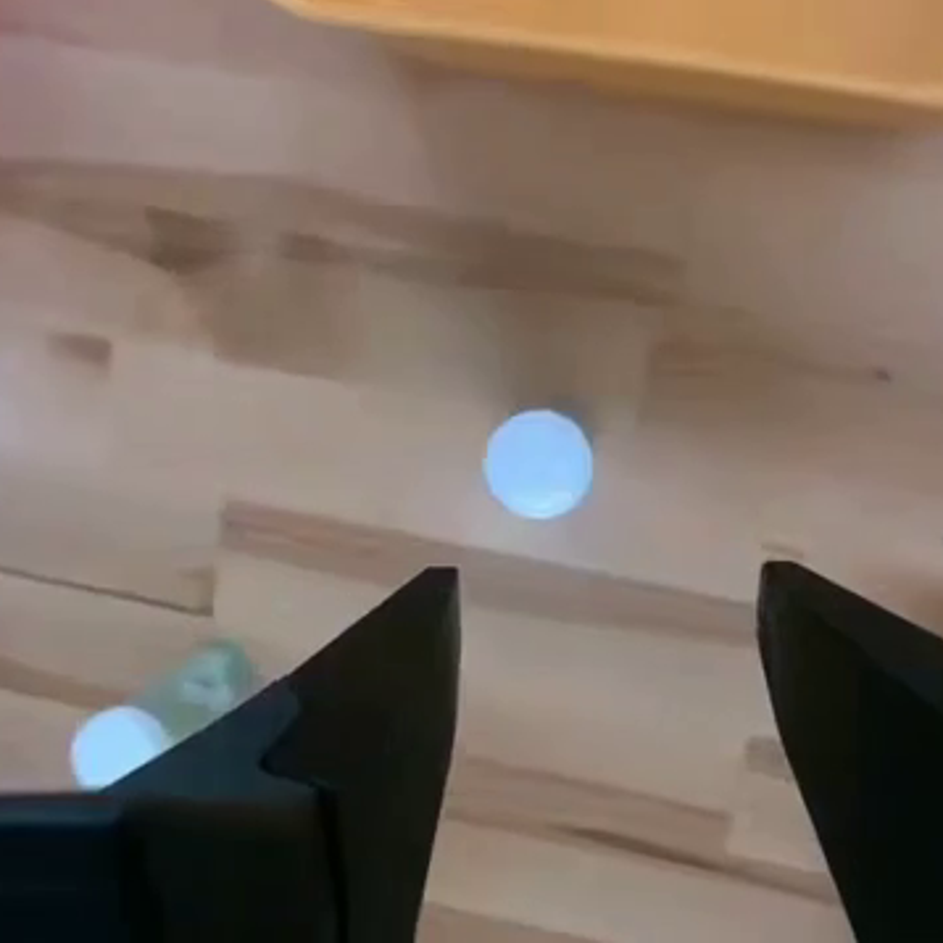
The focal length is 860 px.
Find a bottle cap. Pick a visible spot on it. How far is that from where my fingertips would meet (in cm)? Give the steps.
Where the fingertips would meet: pixel (630, 613), depth ≈ 10.9 cm
Bottle cap: pixel (538, 467), depth ≈ 20.9 cm
Ahead = object depth − fingertip depth = 20.9 − 10.9 = 10.0 cm
Right of the fingertips ≈ -1.2 cm
Down from the fingertips ≈ -1.8 cm
Total distance = √(ahead² + right² + down²) = √(10.0² + (-1.2)² + (-1.8)²) = 10.2 cm
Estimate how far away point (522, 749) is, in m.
0.29
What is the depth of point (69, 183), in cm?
27.3
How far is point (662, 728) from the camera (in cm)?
28.0
